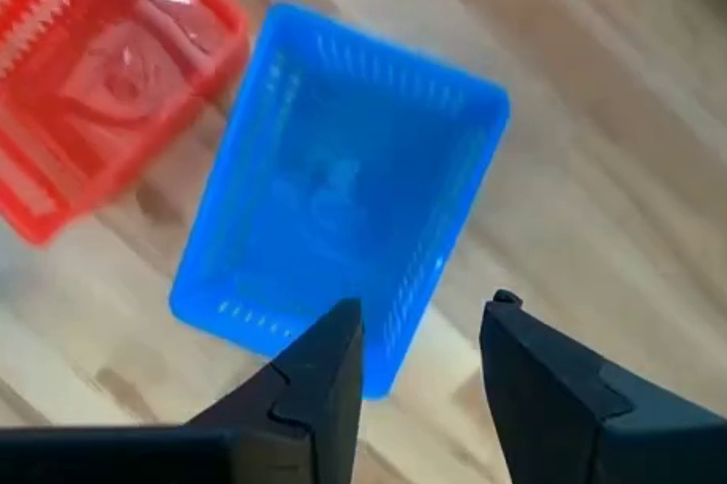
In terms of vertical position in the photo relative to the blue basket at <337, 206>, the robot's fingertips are further down.
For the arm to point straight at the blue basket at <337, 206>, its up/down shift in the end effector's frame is 3.3 cm down.
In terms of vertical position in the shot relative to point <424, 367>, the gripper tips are further up.
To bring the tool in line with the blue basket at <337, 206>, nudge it left.
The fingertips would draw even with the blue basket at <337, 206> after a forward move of 18.1 cm.
